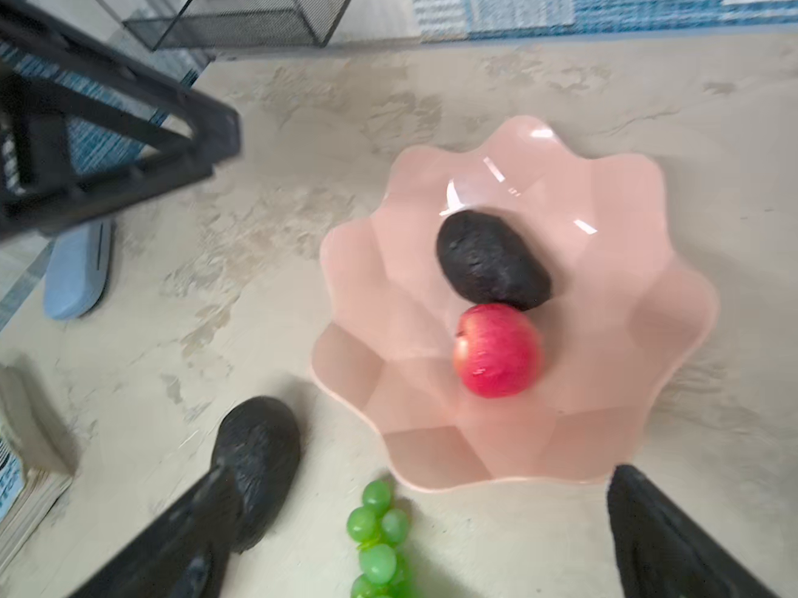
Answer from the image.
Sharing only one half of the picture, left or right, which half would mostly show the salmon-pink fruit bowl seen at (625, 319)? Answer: right
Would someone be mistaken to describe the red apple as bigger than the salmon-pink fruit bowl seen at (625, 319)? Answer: yes
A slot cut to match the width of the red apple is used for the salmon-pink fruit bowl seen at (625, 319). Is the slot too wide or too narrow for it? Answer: too narrow
